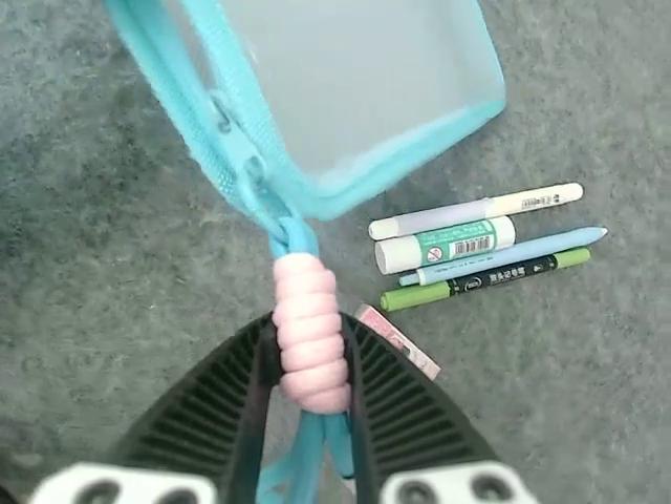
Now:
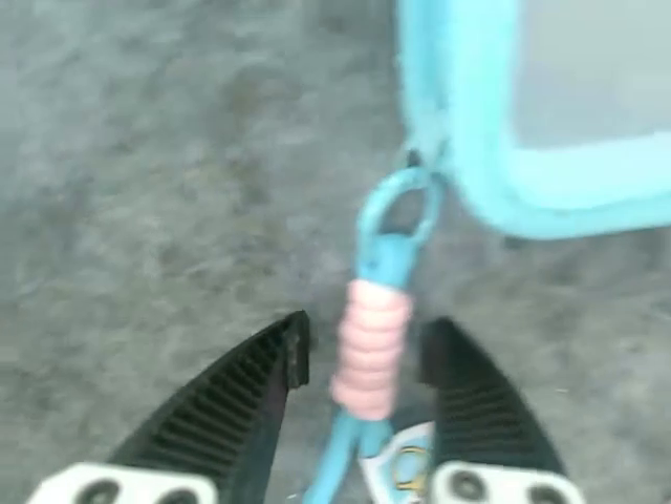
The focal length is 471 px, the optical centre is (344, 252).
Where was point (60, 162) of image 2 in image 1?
[42, 136]
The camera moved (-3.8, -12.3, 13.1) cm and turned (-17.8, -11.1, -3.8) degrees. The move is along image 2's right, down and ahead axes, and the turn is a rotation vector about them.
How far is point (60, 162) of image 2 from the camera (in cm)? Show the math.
Same point in image 1: (42, 136)
Lens distortion: small
Without the rotation = (42, 136) rotated by (17.8, 11.1, 3.8) degrees = (141, -35)
Disparity in y = -35 - 162 = -197 px
Pixels from centre = -35 - 252 = -287 px
Depth = (focal length * move down - pixels from centre * move ahead) / disparity = (471 * (-12.3) - (-287) * 13.1) / (-197) = (-5793.3 - (-3759.7)) / (-197) = -2033.6 / (-197) = 10.3 cm
